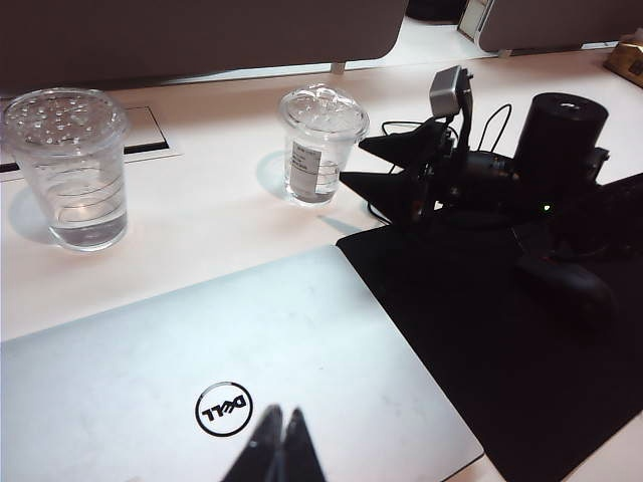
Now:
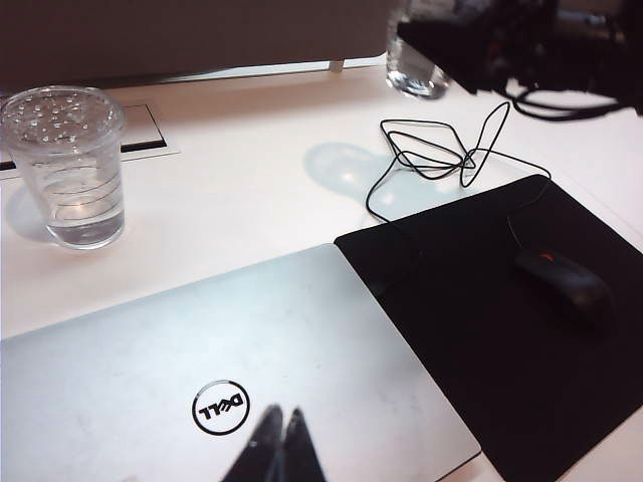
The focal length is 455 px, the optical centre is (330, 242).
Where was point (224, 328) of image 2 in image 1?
[227, 330]
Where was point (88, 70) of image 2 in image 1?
[91, 72]
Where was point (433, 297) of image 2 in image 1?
[435, 299]
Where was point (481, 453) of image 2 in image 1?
[484, 455]
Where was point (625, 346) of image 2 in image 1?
[626, 348]
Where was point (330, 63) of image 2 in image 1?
[331, 65]
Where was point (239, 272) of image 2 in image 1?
[241, 274]
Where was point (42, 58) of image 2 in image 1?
[45, 60]
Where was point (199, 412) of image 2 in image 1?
[202, 413]
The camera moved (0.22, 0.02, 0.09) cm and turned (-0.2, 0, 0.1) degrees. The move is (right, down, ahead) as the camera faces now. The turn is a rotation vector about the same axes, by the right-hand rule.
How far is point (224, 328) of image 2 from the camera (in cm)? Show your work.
Same point in image 1: (227, 330)
Lens distortion: small
With the camera's turn undone = (227, 330) rotated by (0.2, 0, -0.1) degrees = (227, 329)
Shift in x = 227 - 224 = 3 px, too small to triangulate
Estimated depth ≈ 37.7 cm
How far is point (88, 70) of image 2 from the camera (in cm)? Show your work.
Same point in image 1: (91, 72)
Lens distortion: small
With the camera's turn undone = (91, 72) rotated by (0.2, 0, -0.1) degrees = (90, 71)
Shift in x = 90 - 88 = 2 px, too small to triangulate
Estimated depth ≈ 57.9 cm
